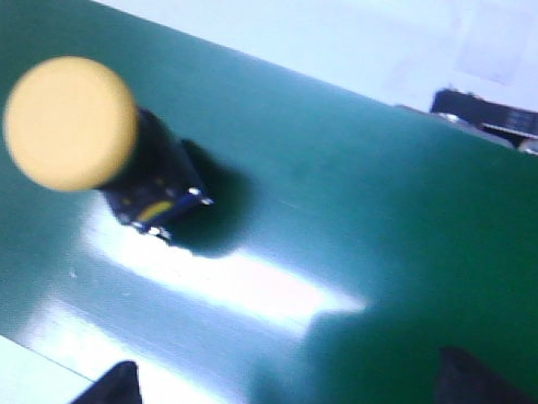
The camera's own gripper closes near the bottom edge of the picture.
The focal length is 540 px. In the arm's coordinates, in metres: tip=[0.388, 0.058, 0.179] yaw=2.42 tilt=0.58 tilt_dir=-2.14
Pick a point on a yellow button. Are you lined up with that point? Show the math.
Yellow button: pixel (70, 115)
Spot straight below the gripper: (320, 384)
Error right in the picture: about -0.058 m
Error up in the picture: about 0.072 m
Picture right, in the arm's axes = (cos(yaw), sin(yaw)) = (cos(2.42), sin(2.42)) = (-0.751, 0.661)
Picture up, in the arm's axes = (-sin(yaw), cos(yaw)) = (-0.661, -0.751)
Move = error right * picture right + error up * picture up = -0.058 * (-0.751, 0.661) + 0.072 * (-0.661, -0.751) = (-0.004, -0.092) m
New position = tip + move = (0.388, 0.058) + (-0.004, -0.092) = (0.384, -0.034) m
Length of the move = sqrt((-0.004)^2 + (-0.092)^2) = 0.092 m
Lined up (within 0.02 m)? 0.092 >= 0.02, so no
